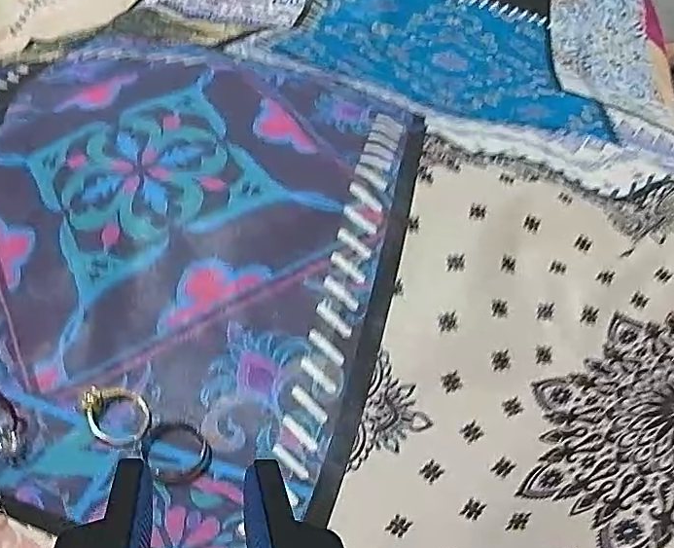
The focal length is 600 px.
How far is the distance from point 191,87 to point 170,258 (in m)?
0.102

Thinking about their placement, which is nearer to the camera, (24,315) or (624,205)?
(24,315)

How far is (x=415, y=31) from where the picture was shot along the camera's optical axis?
509 mm

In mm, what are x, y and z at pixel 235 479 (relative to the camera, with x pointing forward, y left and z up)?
(175, 30, -63)

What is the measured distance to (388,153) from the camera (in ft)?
0.813

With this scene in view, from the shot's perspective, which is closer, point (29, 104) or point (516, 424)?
point (516, 424)

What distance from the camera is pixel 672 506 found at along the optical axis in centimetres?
13.0

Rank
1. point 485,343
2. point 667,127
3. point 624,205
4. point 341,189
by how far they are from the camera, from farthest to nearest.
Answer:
point 667,127 > point 624,205 > point 341,189 > point 485,343

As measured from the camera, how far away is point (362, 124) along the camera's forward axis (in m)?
0.267

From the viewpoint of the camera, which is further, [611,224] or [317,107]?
[317,107]

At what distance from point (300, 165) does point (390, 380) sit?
0.095 meters

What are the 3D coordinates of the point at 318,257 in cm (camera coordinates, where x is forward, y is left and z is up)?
(21.6, 0.7, 0.6)

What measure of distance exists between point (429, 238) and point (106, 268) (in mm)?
121

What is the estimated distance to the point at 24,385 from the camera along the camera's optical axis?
18.9 cm

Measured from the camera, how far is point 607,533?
0.132m

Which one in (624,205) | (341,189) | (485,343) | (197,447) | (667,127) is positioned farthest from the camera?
(667,127)

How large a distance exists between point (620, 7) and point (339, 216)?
532mm

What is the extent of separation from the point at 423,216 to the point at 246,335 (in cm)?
7.9

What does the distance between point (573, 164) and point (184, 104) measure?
0.652ft

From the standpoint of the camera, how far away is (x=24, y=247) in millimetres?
222

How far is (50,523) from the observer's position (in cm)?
15.5

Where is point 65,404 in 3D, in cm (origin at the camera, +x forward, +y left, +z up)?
(18.6, 9.2, -4.4)

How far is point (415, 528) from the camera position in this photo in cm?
16.4
